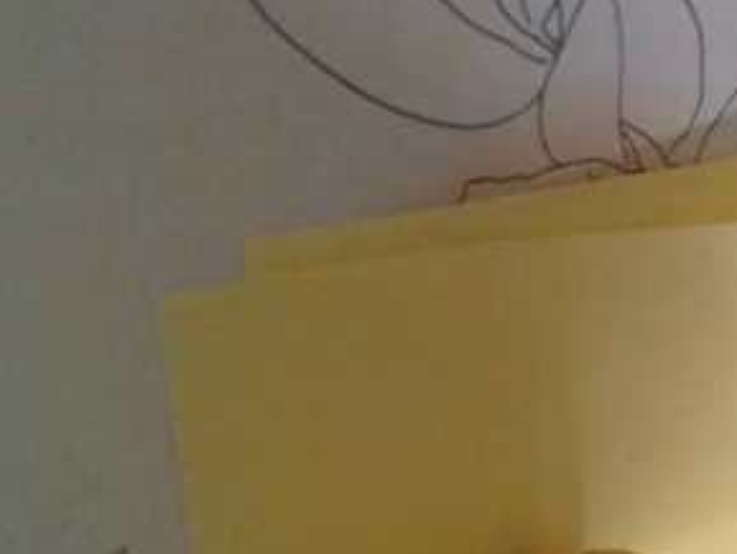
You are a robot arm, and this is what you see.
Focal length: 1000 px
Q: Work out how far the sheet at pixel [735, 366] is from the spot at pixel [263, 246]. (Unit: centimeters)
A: 4.5 cm
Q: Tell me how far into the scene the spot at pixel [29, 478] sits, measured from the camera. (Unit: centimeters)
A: 6.7 cm
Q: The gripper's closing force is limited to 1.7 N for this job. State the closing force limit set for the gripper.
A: The closing force limit is 1.7 N.
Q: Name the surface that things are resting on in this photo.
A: A pale surface with dark line drawings
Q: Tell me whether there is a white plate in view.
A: No, there is no white plate in view.
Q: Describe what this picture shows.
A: Overlapping yellow paper-like pieces lie on a pale surface that has a dark, curving line drawing near the top.
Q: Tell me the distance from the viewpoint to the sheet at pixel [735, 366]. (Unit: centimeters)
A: 8.5 cm
